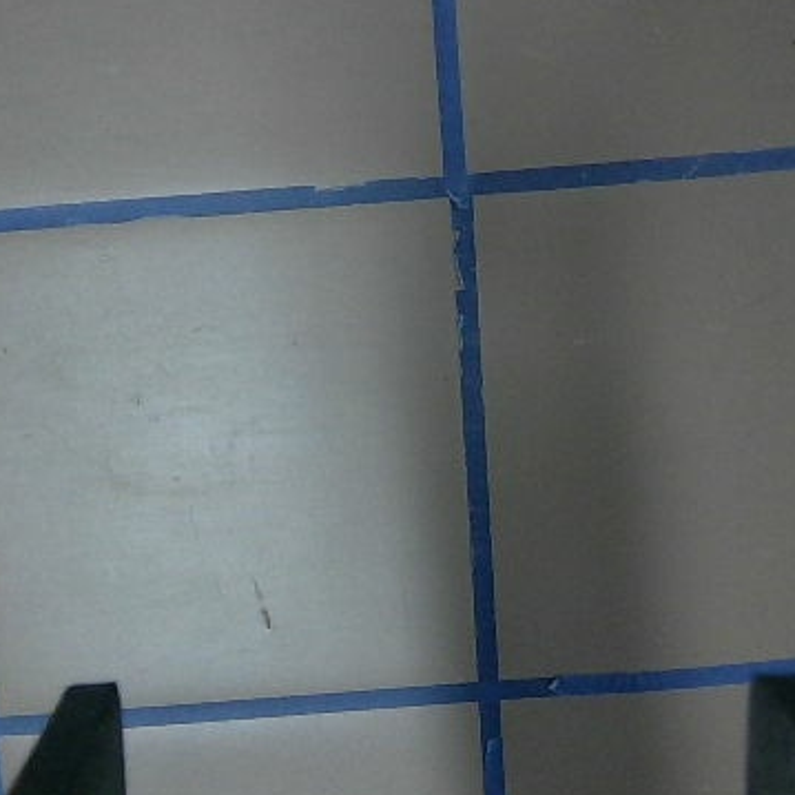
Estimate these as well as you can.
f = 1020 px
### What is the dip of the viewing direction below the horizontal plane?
About 77 degrees

